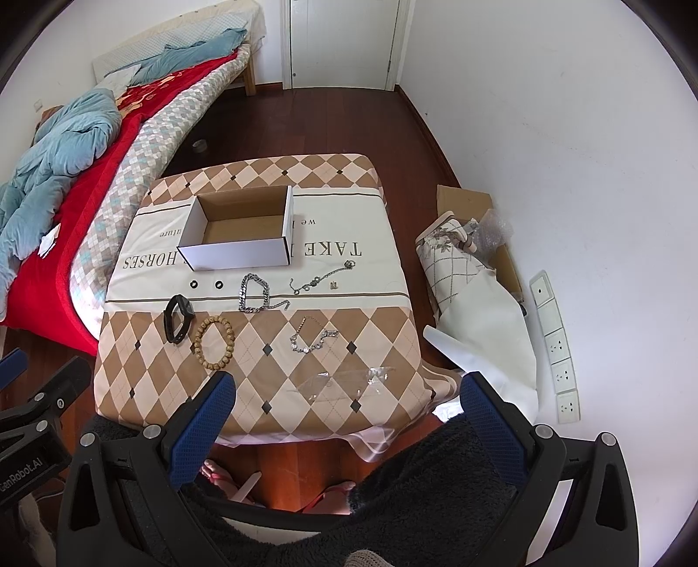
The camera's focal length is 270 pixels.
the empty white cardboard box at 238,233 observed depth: 0.456 meters
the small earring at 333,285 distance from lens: 0.423 meters
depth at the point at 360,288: 0.424 meters
